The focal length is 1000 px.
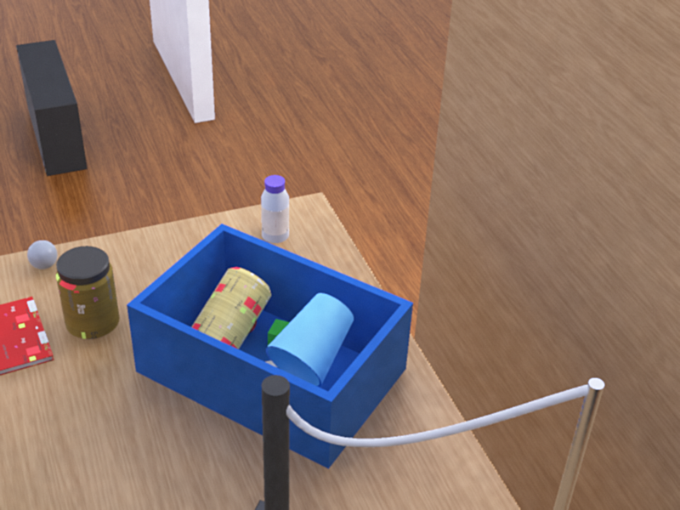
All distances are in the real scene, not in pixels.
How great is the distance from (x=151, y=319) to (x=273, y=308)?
22.0 centimetres

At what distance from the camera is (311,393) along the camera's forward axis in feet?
3.754

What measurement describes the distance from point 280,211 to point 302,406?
42.0 cm

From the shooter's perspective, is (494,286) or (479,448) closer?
(479,448)

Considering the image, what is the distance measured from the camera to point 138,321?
1.253 meters

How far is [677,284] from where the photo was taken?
1.145 metres

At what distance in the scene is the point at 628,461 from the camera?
1324 mm

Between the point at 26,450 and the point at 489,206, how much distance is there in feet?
2.524

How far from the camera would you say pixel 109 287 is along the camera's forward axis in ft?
4.362

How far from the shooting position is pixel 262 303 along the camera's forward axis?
131.2 cm

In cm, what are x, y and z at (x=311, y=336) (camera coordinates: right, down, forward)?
(-3.4, 9.8, 120.0)

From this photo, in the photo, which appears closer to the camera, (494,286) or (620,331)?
(620,331)

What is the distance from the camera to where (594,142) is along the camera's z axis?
4.085 feet

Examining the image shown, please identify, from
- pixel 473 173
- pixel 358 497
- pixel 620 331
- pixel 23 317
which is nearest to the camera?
pixel 358 497

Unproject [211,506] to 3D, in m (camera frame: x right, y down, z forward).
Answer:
(-0.150, 0.293, 1.161)

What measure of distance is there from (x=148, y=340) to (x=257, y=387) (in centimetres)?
16.8

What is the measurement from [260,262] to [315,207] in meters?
0.276

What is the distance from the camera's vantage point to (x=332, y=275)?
4.274ft

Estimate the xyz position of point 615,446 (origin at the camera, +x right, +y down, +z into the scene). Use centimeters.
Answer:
(37.3, 25.9, 134.7)

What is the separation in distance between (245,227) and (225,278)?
27.1cm

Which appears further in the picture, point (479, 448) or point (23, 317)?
point (23, 317)

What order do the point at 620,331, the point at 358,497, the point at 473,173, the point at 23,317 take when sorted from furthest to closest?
the point at 473,173, the point at 23,317, the point at 620,331, the point at 358,497

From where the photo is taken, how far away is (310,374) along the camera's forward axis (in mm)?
1249
